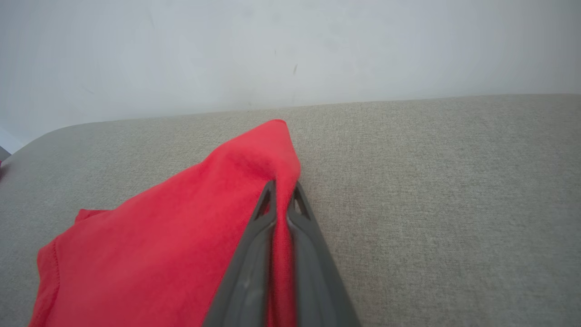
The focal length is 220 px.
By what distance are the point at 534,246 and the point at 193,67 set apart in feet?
1.688

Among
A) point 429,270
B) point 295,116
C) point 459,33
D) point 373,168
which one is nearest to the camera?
point 429,270

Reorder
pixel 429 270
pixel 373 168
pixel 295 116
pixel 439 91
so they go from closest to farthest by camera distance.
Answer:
pixel 429 270 < pixel 373 168 < pixel 295 116 < pixel 439 91

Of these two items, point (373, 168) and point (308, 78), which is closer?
point (373, 168)

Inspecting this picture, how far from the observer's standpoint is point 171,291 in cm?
12.6

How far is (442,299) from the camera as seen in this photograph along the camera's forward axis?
0.118m

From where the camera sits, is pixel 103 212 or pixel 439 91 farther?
pixel 439 91

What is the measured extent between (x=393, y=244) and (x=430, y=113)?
0.528ft

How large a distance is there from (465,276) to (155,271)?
0.182 metres

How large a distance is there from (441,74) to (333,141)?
0.287 m

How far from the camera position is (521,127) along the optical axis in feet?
0.665

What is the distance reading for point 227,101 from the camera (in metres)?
0.480

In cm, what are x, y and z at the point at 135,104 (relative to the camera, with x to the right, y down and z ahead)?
(-37.4, -13.8, 52.7)

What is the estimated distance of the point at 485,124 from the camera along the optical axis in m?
0.211

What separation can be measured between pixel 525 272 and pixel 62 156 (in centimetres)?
44.9

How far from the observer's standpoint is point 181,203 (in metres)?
0.161

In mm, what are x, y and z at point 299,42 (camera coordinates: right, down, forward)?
(15, -200, 369)

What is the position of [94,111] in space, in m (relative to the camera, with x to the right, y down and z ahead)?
(-0.515, -0.133, 0.567)

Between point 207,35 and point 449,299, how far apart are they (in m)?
0.462

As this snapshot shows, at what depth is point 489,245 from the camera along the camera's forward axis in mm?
134

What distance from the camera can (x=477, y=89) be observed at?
373mm

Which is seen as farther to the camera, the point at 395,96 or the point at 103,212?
the point at 395,96

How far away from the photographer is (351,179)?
0.591 ft
